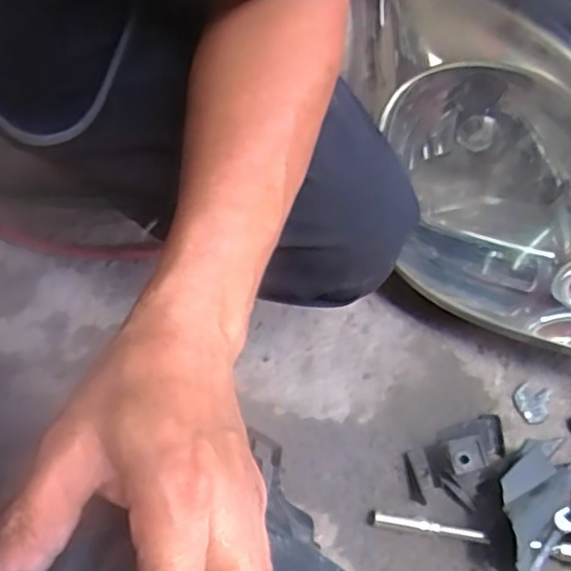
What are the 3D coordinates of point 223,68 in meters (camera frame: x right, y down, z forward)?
(-0.032, -0.114, 0.347)

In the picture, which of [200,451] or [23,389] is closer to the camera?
[200,451]

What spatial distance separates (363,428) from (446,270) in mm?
183

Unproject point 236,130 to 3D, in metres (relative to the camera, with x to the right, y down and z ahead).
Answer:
(-0.024, -0.078, 0.331)

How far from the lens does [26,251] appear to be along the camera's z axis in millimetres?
687

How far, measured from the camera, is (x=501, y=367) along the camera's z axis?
636mm

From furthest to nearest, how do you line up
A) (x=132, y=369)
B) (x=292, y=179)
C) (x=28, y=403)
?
1. (x=28, y=403)
2. (x=292, y=179)
3. (x=132, y=369)

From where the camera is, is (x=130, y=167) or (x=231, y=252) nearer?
(x=231, y=252)

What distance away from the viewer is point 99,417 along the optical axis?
236mm

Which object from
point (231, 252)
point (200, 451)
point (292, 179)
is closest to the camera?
point (200, 451)

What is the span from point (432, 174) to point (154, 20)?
250 millimetres

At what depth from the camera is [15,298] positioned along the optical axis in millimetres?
672

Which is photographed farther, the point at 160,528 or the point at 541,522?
the point at 541,522

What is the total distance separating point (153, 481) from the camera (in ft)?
0.70

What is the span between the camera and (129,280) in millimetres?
675

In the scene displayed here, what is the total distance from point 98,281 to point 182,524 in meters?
0.51

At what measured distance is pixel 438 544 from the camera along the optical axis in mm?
597

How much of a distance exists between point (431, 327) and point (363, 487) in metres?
0.18

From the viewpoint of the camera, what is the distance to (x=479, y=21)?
0.52m

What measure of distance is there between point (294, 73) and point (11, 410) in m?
0.46

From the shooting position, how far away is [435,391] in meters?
0.64

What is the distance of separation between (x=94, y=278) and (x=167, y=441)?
49.0 cm

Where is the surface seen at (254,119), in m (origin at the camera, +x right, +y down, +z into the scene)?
(-0.016, -0.085, 0.333)
